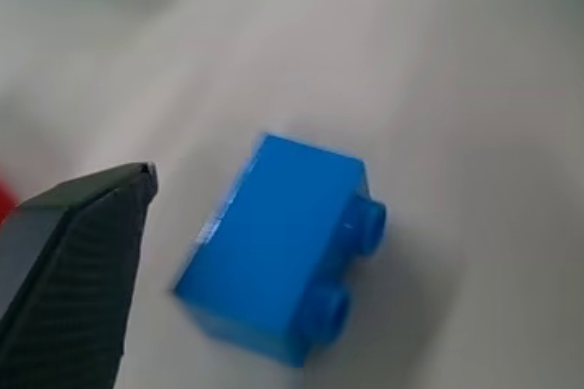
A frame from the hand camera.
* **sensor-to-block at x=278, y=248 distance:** 0.10 m
